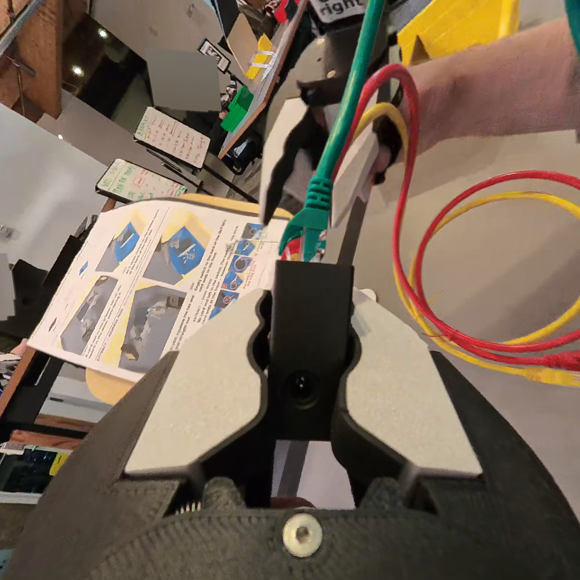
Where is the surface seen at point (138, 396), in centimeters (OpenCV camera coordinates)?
(-3.7, 2.7, 7.7)

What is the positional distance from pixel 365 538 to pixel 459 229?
0.469 metres

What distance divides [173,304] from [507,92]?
435 millimetres

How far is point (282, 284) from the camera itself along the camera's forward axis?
92 mm

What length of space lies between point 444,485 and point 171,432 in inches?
2.26

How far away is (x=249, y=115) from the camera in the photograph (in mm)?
2408

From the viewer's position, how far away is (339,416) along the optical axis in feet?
0.230

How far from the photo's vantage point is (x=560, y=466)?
0.240 meters

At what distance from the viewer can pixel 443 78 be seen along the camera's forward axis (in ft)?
0.850

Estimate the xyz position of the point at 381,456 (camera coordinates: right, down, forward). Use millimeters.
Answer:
(19, 35, 61)

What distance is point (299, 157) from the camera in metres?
0.257

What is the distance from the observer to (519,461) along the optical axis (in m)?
0.058

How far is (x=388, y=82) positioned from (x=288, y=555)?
257 mm

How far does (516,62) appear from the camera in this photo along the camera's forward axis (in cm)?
24.8

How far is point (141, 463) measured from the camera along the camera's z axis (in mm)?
61

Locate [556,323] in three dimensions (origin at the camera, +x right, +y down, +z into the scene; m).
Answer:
(0.253, 0.034, 0.281)

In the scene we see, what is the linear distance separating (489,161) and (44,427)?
78.68 inches
